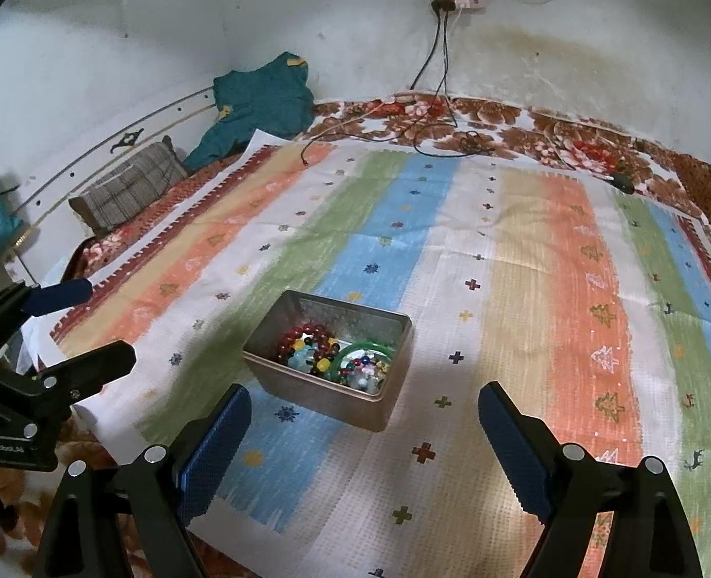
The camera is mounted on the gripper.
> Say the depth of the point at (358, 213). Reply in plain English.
That's 0.550 m.
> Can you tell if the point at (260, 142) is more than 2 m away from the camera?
no
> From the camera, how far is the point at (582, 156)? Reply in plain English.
It's 0.644 m away.
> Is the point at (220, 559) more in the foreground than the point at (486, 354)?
yes
